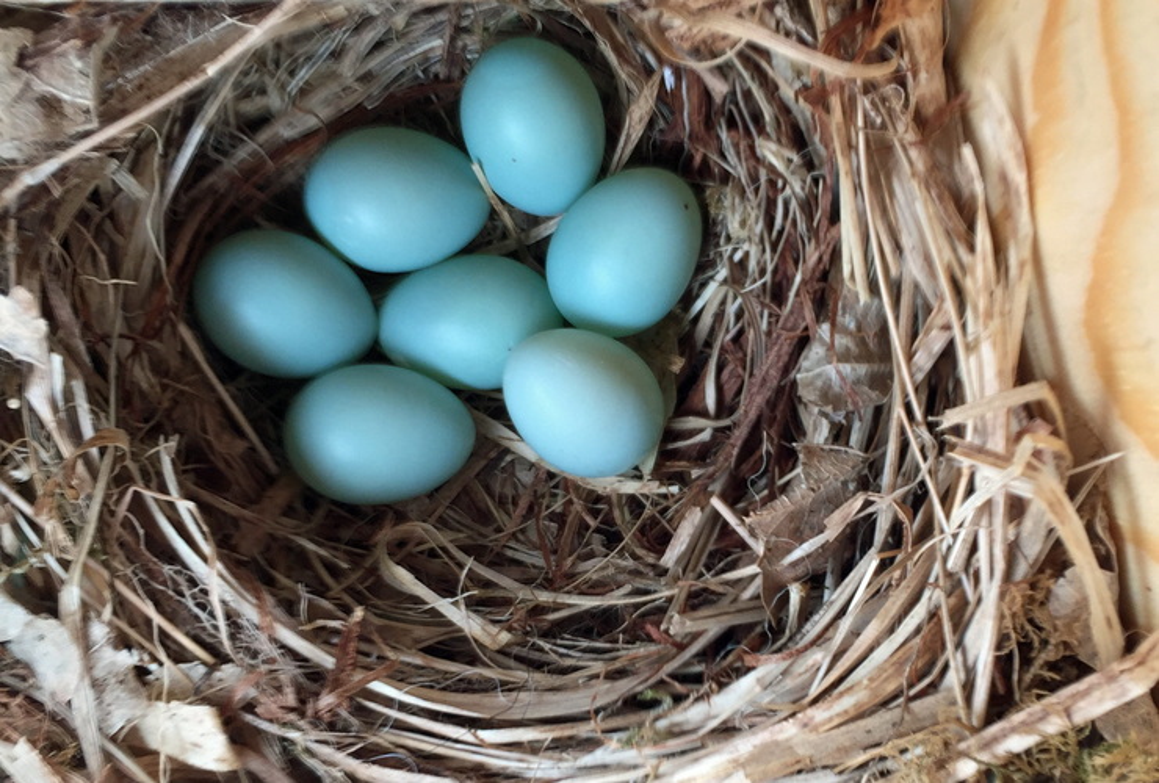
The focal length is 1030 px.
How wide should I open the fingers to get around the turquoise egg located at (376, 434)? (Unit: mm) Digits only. 15
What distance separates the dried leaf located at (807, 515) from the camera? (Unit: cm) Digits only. 10.7
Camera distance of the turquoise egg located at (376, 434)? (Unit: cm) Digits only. 11.3
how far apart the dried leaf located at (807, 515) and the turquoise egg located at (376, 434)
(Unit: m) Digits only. 0.047
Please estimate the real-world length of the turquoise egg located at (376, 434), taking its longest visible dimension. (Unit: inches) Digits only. 0.8
